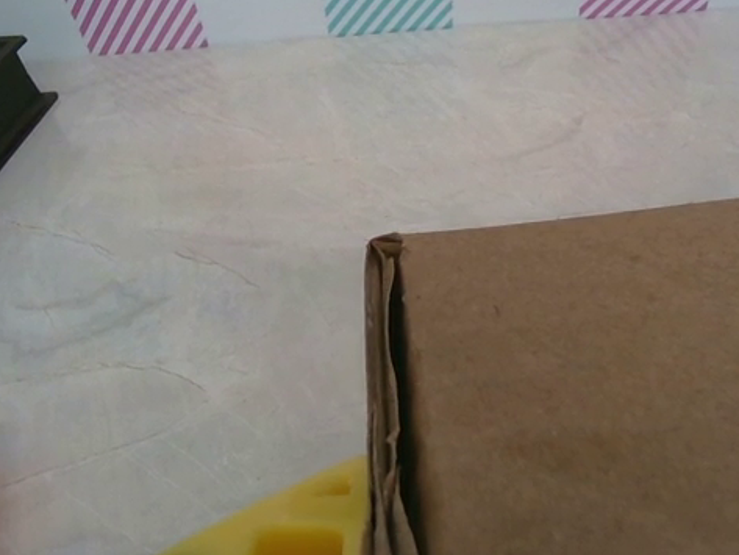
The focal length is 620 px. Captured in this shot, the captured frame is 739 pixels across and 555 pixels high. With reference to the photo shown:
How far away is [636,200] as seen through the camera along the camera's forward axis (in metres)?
0.29

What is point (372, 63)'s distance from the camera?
40.3 cm

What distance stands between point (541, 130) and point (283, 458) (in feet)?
0.73

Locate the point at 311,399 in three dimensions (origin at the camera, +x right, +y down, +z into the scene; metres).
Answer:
(-0.022, 0.047, 0.240)

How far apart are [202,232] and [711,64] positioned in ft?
1.03

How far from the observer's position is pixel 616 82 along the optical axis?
35.8 centimetres

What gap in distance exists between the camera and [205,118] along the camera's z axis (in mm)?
381

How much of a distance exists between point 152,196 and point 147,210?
0.42 inches

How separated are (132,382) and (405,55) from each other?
0.27 meters

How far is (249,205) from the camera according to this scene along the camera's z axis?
1.054ft

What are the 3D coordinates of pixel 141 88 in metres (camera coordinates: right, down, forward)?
(-0.151, -0.126, 0.413)

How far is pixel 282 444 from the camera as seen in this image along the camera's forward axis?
0.751ft

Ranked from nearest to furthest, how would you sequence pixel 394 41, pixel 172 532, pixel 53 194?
pixel 172 532, pixel 53 194, pixel 394 41

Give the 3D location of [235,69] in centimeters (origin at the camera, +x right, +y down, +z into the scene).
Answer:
(-9.0, -14.0, 41.6)

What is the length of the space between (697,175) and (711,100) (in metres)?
0.07

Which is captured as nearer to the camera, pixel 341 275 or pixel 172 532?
pixel 172 532

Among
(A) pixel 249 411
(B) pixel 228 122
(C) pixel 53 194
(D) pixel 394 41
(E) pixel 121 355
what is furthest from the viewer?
(D) pixel 394 41

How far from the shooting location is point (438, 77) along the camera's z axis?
0.38 m

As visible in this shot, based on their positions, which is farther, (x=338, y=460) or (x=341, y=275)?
(x=341, y=275)

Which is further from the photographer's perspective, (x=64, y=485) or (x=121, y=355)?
(x=121, y=355)

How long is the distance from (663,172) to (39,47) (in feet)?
1.41

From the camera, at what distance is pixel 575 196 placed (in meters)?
0.30

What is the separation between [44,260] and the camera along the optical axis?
31.2 centimetres
